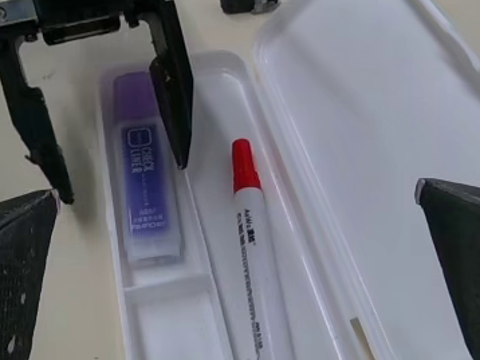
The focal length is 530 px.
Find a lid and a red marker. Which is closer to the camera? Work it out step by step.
Lid: at (412, 162), depth ≈ 21.8 cm
Red marker: at (256, 273), depth ≈ 24.5 cm
Compare the depths: 21.8 < 24.5
Closer: lid
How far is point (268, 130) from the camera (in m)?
0.303
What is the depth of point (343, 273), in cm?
24.2
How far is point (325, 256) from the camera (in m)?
0.255
